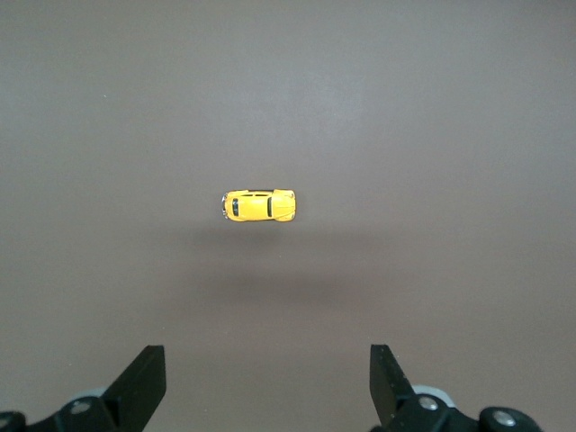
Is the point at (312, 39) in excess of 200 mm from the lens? yes
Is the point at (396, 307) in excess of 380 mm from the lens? yes
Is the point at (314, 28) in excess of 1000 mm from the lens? no
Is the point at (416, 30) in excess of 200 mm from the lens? yes
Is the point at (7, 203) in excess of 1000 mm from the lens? no
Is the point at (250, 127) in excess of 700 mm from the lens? no
